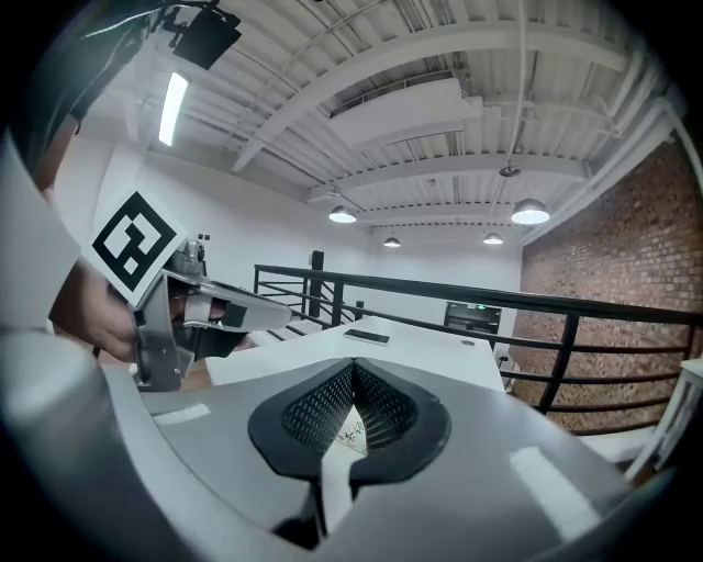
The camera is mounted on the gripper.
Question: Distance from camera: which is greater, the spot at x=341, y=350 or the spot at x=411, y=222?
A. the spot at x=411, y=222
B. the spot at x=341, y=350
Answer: A. the spot at x=411, y=222

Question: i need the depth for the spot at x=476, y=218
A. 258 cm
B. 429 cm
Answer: B. 429 cm

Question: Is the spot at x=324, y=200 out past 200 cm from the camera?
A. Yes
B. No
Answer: A. Yes

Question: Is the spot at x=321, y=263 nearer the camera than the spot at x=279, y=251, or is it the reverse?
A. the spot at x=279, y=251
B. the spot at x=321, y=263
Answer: B. the spot at x=321, y=263

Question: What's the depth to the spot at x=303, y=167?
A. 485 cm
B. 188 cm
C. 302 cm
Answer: C. 302 cm

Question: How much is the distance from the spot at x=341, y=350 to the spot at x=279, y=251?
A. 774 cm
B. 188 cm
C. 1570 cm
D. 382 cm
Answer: D. 382 cm

